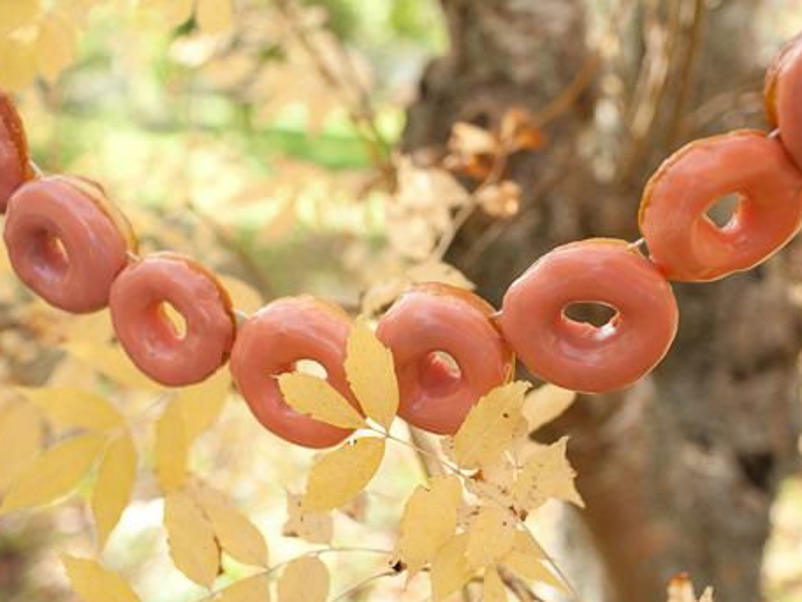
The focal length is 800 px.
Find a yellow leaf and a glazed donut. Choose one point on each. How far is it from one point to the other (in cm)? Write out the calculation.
Yellow leaf: at (53, 472), depth ≈ 50.4 cm
Glazed donut: at (583, 340), depth ≈ 38.9 cm
Gap in the image plane ≈ 32.2 cm
Depth gap = 50.4 − 38.9 = 11.5 cm
Straight-line distance = √(gap in the image plane² + depth gap²) = √(32.2² + 11.5²) = 34.2 cm
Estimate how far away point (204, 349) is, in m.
0.434
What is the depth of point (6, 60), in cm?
59.7
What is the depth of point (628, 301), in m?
0.375
